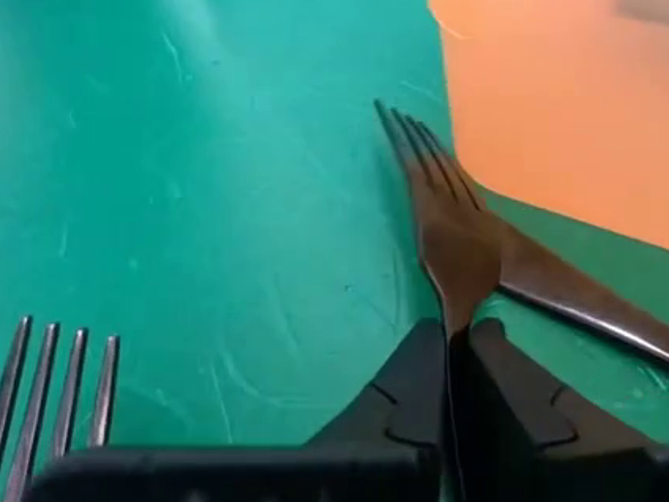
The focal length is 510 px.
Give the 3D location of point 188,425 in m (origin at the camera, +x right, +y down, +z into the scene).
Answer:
(-0.025, 0.030, 0.091)

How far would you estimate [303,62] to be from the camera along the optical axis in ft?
0.443

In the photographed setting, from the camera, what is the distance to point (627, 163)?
0.110m

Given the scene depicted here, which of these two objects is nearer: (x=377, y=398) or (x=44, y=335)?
(x=377, y=398)

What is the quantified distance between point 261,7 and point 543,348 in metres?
0.117

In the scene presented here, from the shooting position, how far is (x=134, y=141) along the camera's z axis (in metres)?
0.126

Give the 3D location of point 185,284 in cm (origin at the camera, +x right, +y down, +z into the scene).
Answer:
(-2.9, 0.7, 10.4)

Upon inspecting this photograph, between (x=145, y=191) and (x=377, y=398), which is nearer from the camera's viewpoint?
(x=377, y=398)

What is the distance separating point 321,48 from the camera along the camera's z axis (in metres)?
0.137

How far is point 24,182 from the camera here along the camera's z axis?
4.85 inches

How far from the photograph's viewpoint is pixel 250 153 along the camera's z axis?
0.401 ft

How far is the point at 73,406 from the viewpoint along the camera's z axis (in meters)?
0.095

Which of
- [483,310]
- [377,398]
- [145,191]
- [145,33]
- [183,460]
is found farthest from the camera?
[145,33]

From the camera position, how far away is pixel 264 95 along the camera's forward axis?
0.429ft

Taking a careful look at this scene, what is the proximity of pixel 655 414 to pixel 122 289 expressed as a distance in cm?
10.3

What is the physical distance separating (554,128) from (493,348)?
0.061 meters

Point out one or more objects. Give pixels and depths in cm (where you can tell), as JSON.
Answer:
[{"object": "dark handle", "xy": [635, 341], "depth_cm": 9.0}, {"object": "dark grey fork", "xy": [445, 207]}]

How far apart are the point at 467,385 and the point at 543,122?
69 millimetres
